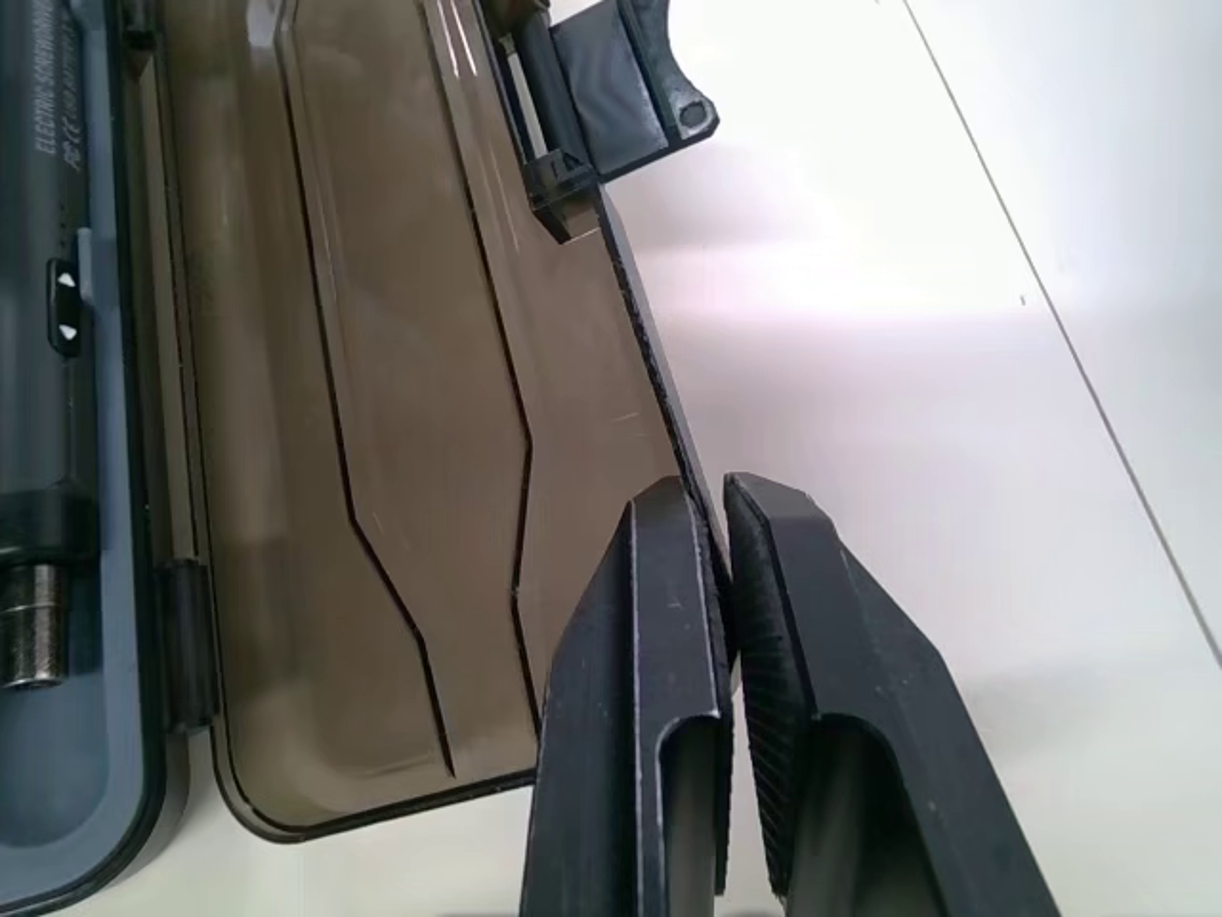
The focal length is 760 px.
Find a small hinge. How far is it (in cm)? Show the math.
Pixel: (184, 587)
Edges: (182, 560), (194, 731)
Size in pixels = √((194 − 182)² + (731 − 560)²) = 171 px
Actual size ≈ 3.1 cm
Depth = focal length × actual size / size in pixels = 760 × 3.1 / 171 = 13.8 cm
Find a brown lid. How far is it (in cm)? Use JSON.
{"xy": [375, 316], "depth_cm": 14.7}
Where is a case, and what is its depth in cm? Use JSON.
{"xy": [388, 409], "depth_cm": 14.3}
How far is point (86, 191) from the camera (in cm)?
15.1
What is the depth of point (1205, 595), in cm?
20.2
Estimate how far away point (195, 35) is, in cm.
17.2
